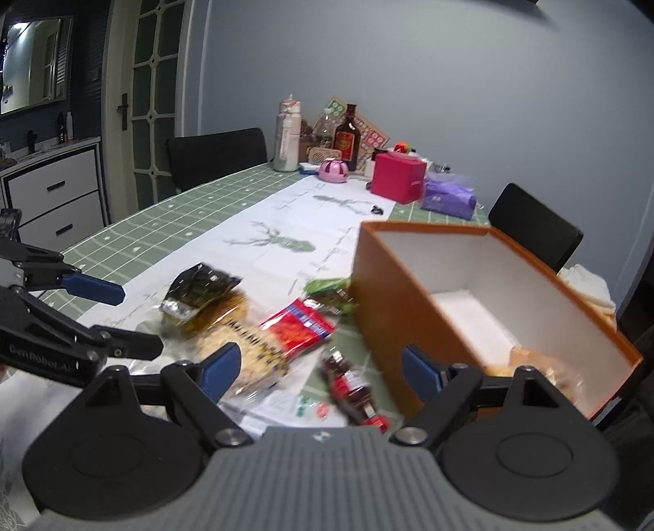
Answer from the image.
closer to camera (the orange box @ (482,302) vs the red packet @ (301,327)): red packet
point (124,163) camera range (millimeters): 1665
farther object (point (285,316) | point (108,284)): point (285,316)
